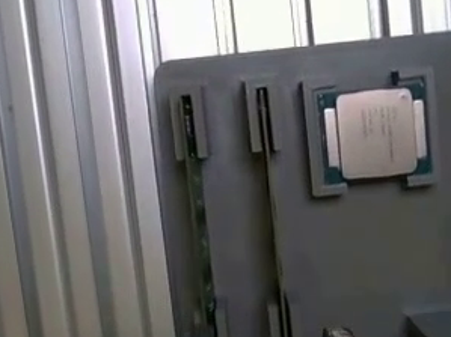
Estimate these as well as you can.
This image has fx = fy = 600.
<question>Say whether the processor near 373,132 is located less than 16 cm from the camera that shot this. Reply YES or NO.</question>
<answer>NO</answer>
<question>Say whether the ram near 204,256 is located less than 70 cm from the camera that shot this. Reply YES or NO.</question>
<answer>YES</answer>
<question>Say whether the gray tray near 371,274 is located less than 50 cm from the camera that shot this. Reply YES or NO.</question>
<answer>YES</answer>
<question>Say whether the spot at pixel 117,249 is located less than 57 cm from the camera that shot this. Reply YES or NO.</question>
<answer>YES</answer>
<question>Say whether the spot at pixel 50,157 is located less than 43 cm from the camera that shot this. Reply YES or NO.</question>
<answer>YES</answer>
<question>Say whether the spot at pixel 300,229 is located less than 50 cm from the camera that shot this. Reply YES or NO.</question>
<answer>YES</answer>
